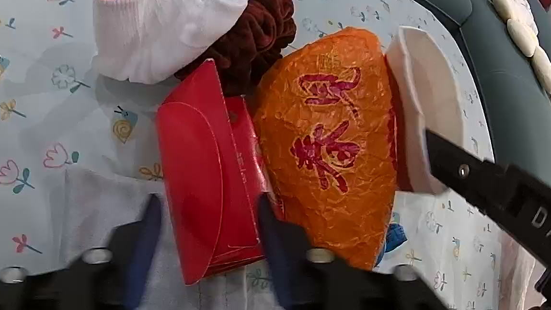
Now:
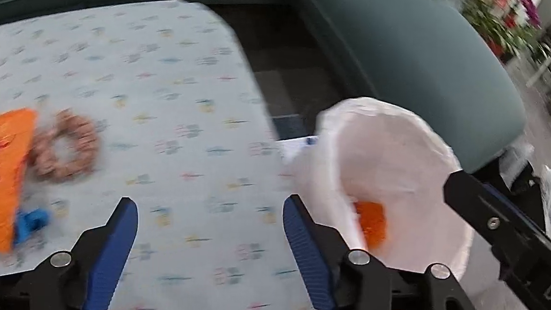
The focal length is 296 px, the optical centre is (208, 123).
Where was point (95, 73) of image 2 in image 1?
hidden
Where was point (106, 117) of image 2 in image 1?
hidden
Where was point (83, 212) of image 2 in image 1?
[412, 232]
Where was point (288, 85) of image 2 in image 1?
hidden
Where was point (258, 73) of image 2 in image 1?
hidden
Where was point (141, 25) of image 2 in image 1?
[419, 25]
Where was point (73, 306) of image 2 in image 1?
on the gripper
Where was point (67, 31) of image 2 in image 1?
out of view
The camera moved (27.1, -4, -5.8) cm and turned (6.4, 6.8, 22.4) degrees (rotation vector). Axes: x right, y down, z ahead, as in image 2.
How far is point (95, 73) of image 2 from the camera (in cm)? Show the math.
In image 1: hidden, so can't triangulate
Depth by eye ≈ 33.8 cm
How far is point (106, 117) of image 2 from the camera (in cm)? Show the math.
In image 1: hidden, so can't triangulate
Depth by eye ≈ 30.4 cm
